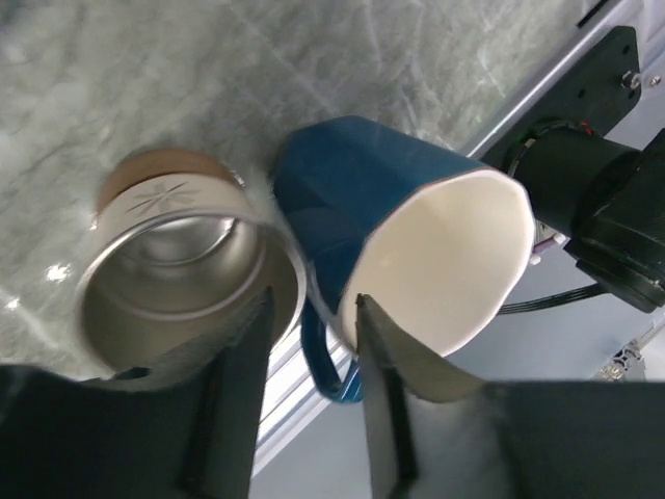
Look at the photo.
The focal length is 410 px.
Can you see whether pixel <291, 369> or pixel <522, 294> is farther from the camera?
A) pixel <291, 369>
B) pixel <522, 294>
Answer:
B
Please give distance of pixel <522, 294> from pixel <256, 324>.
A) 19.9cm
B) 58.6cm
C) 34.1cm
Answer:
C
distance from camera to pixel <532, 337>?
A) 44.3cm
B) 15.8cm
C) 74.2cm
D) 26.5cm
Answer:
A
